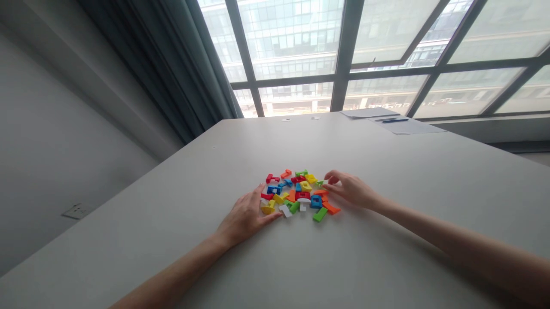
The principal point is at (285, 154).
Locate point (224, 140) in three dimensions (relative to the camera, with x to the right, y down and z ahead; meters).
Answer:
(-0.320, -0.099, 0.704)

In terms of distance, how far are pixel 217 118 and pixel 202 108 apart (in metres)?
0.15

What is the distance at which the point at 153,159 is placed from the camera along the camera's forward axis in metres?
1.32

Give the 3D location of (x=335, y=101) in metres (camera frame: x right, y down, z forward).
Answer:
(0.478, -0.685, 1.307)

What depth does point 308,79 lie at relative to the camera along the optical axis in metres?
1.28

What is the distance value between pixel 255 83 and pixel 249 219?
4.626 ft

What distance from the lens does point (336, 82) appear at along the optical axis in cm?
118.5

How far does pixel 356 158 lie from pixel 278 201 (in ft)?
1.41

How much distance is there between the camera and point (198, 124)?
1.22 m

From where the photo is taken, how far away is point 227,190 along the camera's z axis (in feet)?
2.14

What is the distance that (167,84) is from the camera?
1.00 metres

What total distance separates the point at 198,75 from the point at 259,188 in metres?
1.24

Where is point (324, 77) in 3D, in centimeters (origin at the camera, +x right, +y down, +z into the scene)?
(35.5, -93.1, 122.4)

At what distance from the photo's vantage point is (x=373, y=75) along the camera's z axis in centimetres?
114.8

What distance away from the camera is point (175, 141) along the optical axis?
4.116 ft

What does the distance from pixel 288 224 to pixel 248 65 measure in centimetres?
147.5

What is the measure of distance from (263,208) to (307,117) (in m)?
0.82

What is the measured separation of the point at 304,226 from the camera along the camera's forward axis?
0.27 metres
